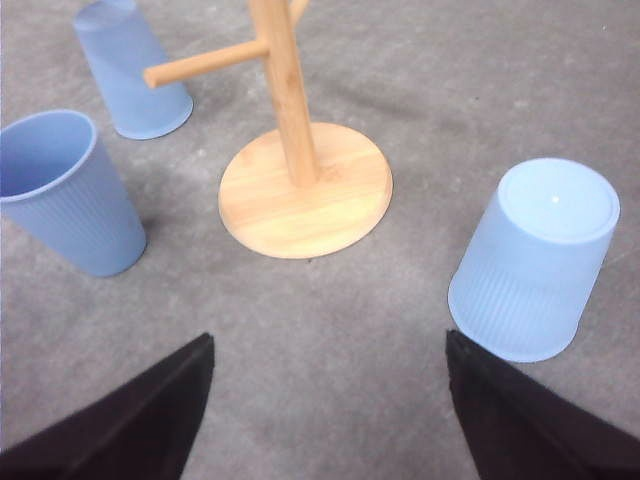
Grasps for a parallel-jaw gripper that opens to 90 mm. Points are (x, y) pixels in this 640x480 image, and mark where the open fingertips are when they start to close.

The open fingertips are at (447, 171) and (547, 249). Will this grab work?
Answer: No

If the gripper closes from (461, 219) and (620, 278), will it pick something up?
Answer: Yes

